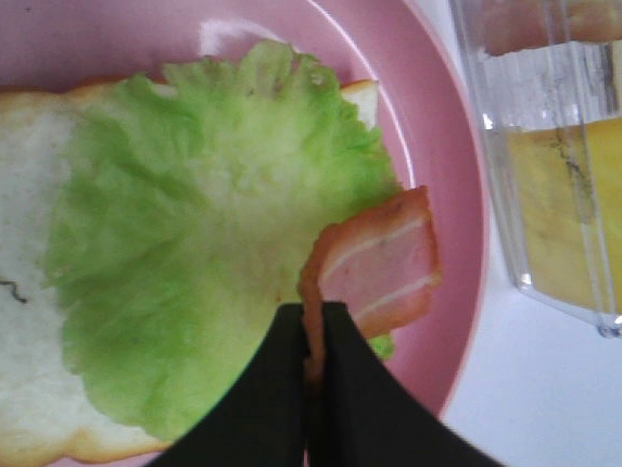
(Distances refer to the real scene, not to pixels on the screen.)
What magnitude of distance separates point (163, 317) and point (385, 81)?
0.11m

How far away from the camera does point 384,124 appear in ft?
0.64

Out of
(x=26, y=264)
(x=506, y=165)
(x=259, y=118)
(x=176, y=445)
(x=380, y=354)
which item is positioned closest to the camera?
(x=176, y=445)

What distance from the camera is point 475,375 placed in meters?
0.26

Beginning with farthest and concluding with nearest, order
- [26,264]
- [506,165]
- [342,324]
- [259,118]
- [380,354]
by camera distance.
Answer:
1. [506,165]
2. [380,354]
3. [259,118]
4. [26,264]
5. [342,324]

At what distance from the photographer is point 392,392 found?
0.08 metres

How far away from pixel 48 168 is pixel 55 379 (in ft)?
0.17

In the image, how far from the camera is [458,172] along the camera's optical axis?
0.661 ft

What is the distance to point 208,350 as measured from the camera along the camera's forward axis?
154mm

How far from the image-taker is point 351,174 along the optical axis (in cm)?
17.1

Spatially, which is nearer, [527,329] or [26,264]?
[26,264]

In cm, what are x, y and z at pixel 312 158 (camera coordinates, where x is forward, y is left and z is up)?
(16.3, 0.0, 2.3)

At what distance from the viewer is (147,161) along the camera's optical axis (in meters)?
0.14

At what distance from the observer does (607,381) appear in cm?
32.7

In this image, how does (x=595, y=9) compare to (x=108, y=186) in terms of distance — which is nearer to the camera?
(x=108, y=186)

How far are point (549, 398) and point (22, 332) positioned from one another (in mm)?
268

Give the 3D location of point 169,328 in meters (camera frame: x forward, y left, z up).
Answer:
(0.147, 0.038, -0.025)

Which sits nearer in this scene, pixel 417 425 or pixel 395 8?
pixel 417 425

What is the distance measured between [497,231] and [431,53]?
11.1cm

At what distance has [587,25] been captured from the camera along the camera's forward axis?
17.5 centimetres

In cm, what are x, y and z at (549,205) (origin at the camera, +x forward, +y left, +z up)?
(22.4, -9.9, 1.2)

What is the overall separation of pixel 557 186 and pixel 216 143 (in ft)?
0.47

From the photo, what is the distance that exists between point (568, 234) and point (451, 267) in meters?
0.05
